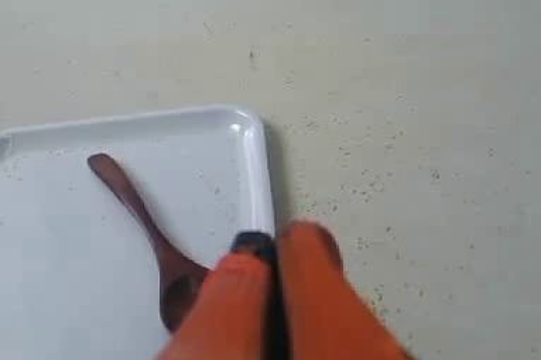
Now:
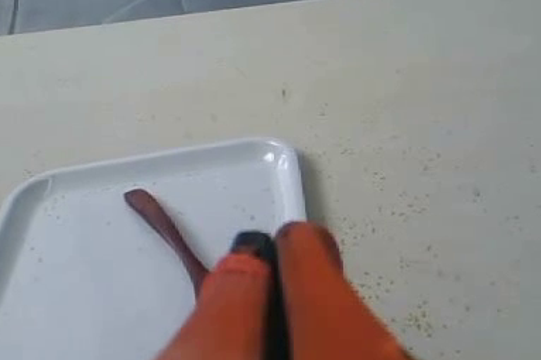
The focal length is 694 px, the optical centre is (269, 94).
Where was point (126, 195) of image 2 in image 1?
[89, 160]
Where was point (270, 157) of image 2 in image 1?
[236, 127]
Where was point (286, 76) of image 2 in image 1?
[254, 38]
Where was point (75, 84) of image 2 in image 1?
[36, 31]
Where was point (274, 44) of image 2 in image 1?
[243, 1]
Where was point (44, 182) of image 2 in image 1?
[4, 141]
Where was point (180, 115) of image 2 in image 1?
[145, 73]
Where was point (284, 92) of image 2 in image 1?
[252, 55]
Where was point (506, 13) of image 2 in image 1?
out of view
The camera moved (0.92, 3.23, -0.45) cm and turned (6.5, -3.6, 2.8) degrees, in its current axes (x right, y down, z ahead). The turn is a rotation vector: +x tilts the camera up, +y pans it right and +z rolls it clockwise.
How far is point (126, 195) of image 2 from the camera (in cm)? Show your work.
Same point in image 1: (89, 160)
Lens distortion: small
With the camera's turn undone = (89, 160) rotated by (-6.5, 3.6, -2.8) degrees = (137, 247)
Shift in y = 247 - 195 = 52 px
Pixels from centre = 247 - 94 = 153 px
Depth = (focal length * move down - pixels from centre * move ahead) / shift = (694 * 3.23 - 153 * (-0.45)) / 52 = (2241.62 - (-68.85)) / 52 = 2310.47 / 52 = 44.4 cm
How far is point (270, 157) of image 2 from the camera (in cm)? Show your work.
Same point in image 1: (236, 127)
Lens distortion: small
With the camera's turn undone = (236, 127) rotated by (-6.5, 3.6, -2.8) degrees = (283, 207)
Shift in y = 207 - 157 = 50 px
Pixels from centre = 207 - 94 = 113 px
Depth = (focal length * move down - pixels from centre * move ahead) / shift = (694 * 3.23 - 113 * (-0.45)) / 50 = (2241.62 - (-50.85)) / 50 = 2292.47 / 50 = 45.8 cm
